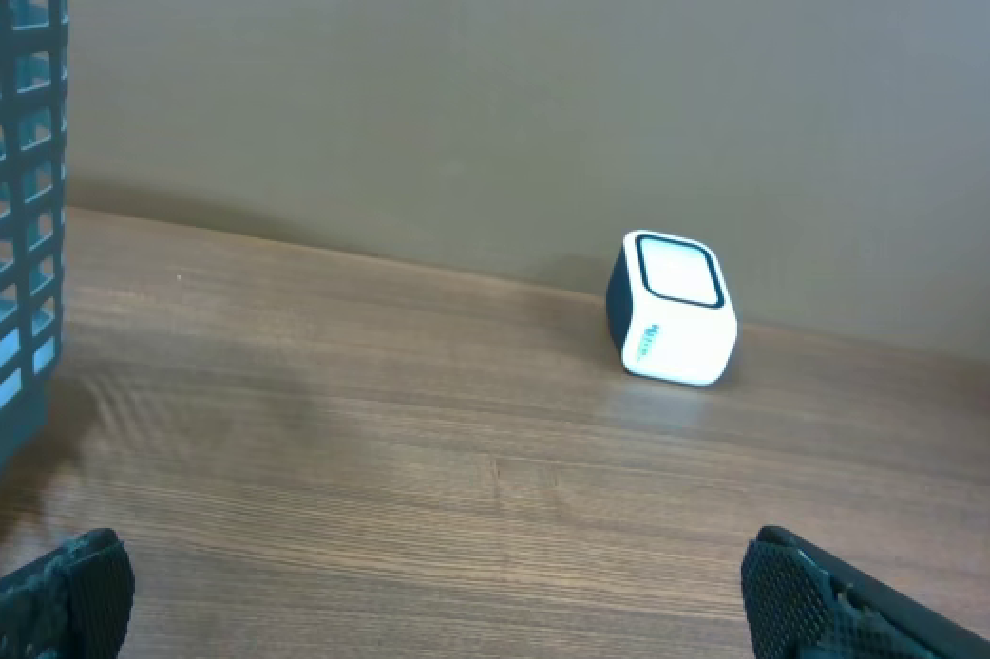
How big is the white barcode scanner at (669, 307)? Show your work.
Real size: about 11.4 cm
Edge pixels: (606, 295), (737, 321)
Size in pixels = sqrt((737 - 606)^2 + (321 - 295)^2) = 134 px
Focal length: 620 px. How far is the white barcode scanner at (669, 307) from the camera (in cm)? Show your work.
Depth = focal length * real size / size in pixels = 620 * 11.4 / 134 = 52.7 cm
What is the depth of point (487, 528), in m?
0.337
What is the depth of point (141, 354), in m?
0.413
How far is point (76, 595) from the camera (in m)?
0.081
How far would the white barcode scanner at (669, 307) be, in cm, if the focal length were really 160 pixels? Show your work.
Depth = focal length * real size / size in pixels = 160 * 11.4 / 134 = 13.6 cm
